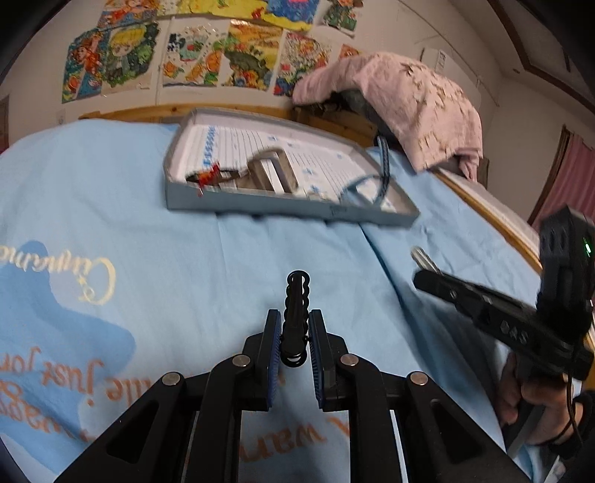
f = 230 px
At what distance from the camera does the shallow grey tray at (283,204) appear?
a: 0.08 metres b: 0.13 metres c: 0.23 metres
c
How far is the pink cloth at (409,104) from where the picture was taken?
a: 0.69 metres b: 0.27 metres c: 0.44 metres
c
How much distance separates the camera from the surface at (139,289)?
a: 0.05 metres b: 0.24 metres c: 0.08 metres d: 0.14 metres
d
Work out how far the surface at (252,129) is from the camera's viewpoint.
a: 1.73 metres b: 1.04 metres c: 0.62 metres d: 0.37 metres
d
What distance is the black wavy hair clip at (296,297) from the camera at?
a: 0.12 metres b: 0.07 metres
a
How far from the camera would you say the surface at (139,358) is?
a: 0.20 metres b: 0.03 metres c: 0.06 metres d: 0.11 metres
d
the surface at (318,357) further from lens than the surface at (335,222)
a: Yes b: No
b
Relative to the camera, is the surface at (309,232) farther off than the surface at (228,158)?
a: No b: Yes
a
